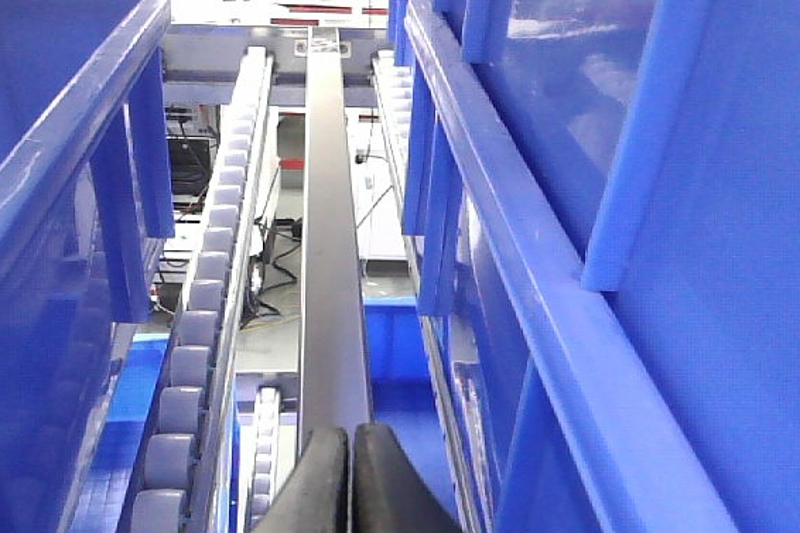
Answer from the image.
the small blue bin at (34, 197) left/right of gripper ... left
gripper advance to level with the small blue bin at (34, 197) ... 4.9 in
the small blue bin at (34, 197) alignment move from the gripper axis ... left: 3.9 in; up: 0.8 in
